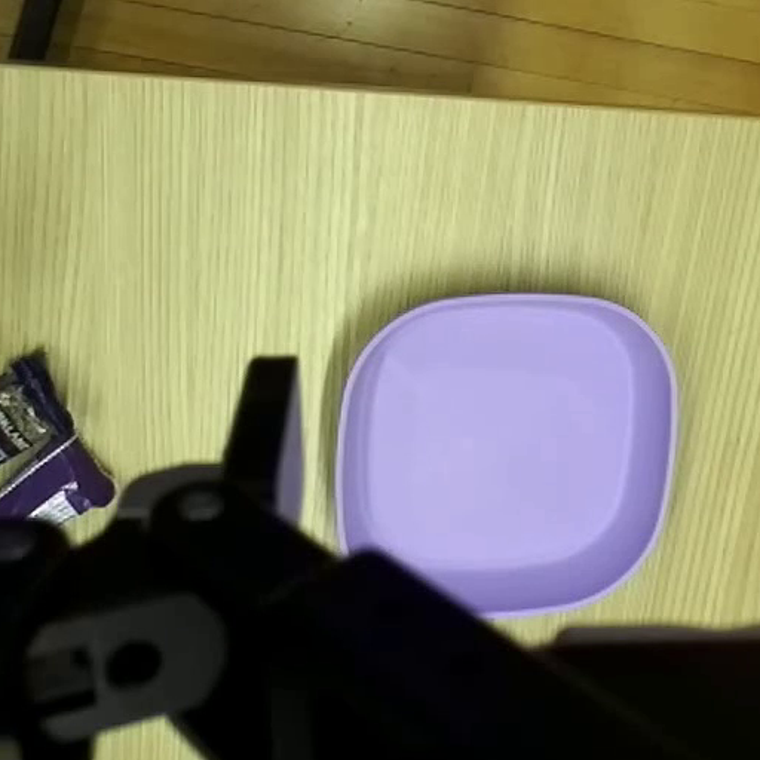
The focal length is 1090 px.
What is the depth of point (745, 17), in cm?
142.5
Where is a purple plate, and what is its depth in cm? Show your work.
Position in the image: (506, 419)
Edges: (337, 454), (673, 454)
Apparent size = 673 - 337 = 336 px
Real size ≈ 18.7 cm
Distance from the camera = focal length · real size / apparent size = 1090 · 18.7 / 336 = 60.7 cm
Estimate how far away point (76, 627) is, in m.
0.109
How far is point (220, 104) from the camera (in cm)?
53.3
